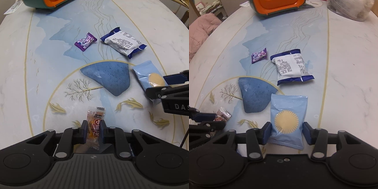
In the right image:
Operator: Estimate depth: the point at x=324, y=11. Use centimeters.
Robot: Roughly 30.7 cm from the viewpoint.
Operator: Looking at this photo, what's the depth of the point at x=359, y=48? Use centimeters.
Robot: 21.8 cm from the camera.
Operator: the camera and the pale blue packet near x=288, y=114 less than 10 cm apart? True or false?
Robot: False
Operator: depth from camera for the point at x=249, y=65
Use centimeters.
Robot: About 23.2 cm from the camera.
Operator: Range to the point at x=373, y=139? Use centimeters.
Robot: 13.6 cm or so.
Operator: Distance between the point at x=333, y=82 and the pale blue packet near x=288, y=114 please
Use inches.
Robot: roughly 4.4 in
